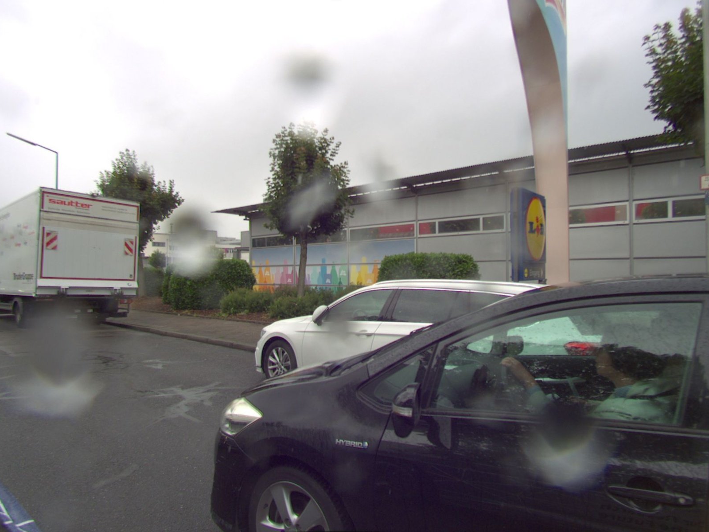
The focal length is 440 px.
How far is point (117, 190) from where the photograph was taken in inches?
822

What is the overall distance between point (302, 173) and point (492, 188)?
6.93m

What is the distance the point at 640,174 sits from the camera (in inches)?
528

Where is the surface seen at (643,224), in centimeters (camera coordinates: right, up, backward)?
(854, 120, -1338)

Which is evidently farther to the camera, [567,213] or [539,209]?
[567,213]

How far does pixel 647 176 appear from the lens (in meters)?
13.3

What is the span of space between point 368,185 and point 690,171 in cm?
1046

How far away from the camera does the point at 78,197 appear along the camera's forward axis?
464 inches

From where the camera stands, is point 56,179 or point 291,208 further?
point 56,179

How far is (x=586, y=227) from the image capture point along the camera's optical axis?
1432 centimetres

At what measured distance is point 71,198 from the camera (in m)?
11.7

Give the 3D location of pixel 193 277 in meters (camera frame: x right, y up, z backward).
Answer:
(-6.14, -0.44, -16.66)

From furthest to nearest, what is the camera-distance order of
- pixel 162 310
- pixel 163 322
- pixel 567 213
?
pixel 162 310
pixel 163 322
pixel 567 213

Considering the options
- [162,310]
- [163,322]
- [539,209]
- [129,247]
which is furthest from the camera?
[162,310]

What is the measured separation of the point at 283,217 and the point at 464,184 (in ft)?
23.6

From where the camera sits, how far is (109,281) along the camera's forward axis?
1234 cm

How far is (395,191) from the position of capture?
18.7 m

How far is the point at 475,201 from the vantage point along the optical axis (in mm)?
16686

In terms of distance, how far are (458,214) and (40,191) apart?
13.5 metres

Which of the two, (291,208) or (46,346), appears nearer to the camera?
(46,346)

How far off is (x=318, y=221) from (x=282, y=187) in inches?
72.3

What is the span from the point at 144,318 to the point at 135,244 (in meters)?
3.42

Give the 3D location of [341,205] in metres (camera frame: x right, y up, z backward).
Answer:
(-0.43, 1.94, -14.53)
